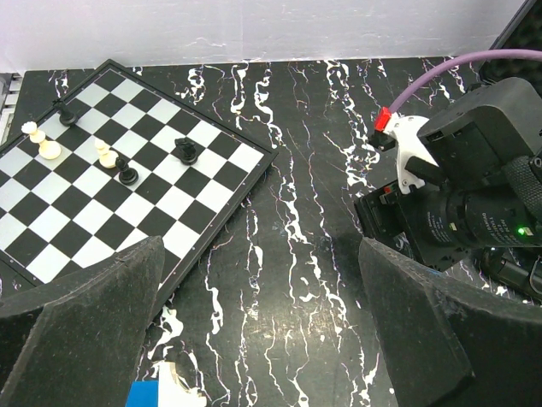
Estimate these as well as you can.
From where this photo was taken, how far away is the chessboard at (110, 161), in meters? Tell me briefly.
The depth is 0.427 metres.
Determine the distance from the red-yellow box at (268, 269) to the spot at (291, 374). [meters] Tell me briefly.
There isn't a red-yellow box in this view.
